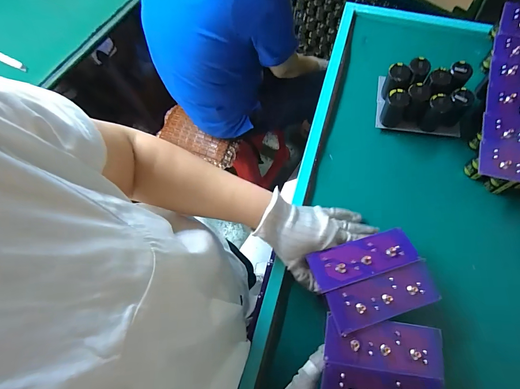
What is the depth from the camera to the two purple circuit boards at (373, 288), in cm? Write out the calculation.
Edges: (324, 296), (423, 260)
Real span across the line of sight ≈ 13.3 cm
Apparent span = √((423 − 324)² + (296 − 260)²) = 105 px
Focal length ≈ 290 px
Distance from the camera = focal length × real span / apparent span = 290 × 13.3 / 105 = 36.7 cm
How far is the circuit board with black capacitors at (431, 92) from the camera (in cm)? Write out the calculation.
Edges: (378, 96), (474, 96)
Real span across the line of sight ≈ 16.0 cm
Apparent span = 474 − 378 = 96 px
Distance from the camera = focal length × real span / apparent span = 290 × 16.0 / 96 = 48.3 cm
